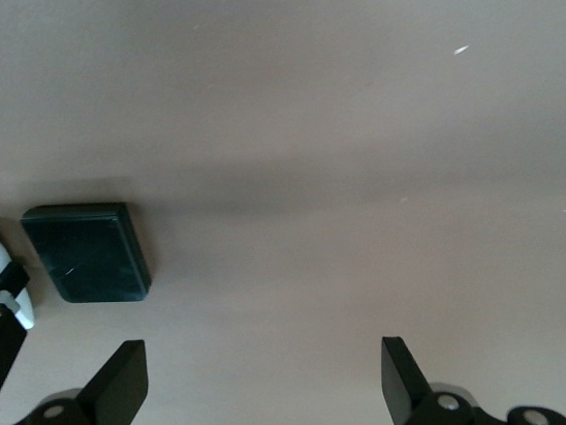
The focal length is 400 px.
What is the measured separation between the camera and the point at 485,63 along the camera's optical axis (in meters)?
0.214

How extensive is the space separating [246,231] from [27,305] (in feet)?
0.674

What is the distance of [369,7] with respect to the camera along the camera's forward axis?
0.669 ft

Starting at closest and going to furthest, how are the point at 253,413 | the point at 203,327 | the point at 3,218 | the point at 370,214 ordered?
the point at 370,214 < the point at 3,218 < the point at 203,327 < the point at 253,413

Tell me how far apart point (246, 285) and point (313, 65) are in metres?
0.177

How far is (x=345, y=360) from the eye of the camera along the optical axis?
1.185ft

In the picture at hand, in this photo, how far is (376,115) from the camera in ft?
0.773

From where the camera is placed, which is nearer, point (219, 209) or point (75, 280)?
point (219, 209)

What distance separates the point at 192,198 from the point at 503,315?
0.260 m

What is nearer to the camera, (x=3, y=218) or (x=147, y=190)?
(x=147, y=190)

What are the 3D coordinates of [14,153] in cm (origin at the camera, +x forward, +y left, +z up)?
(26.9, 18.0, 4.0)

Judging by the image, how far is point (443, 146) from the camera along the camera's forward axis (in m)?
0.243

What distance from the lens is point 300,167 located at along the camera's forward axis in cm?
25.8

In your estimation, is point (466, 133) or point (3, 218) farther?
point (3, 218)

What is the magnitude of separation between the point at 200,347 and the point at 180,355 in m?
0.024

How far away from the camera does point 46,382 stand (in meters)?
0.415

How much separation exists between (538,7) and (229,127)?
17.9cm

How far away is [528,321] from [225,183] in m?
0.264

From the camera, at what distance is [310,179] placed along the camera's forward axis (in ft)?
0.862

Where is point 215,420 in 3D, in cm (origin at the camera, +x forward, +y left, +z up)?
(43.2, 7.2, -22.1)

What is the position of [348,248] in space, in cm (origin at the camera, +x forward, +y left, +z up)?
(29.2, -4.8, -2.6)

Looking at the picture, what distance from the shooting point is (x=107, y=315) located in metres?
0.352

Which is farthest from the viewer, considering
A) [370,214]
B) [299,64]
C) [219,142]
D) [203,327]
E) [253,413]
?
[253,413]
